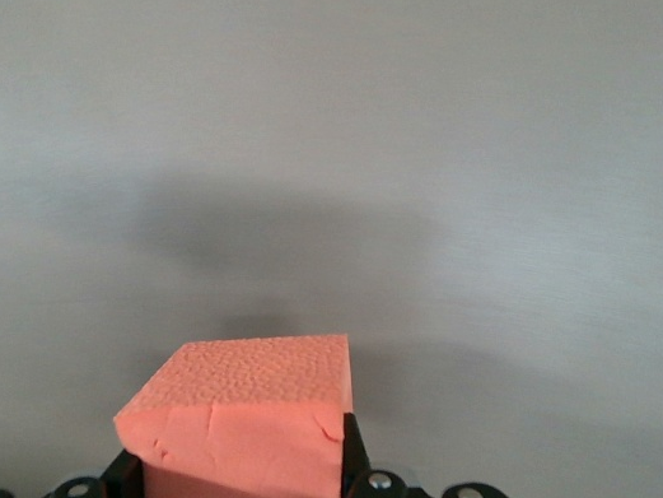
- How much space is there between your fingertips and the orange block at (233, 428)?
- The Euclidean distance from the gripper fingertips to the orange block at (233, 428) is 4.4 centimeters.
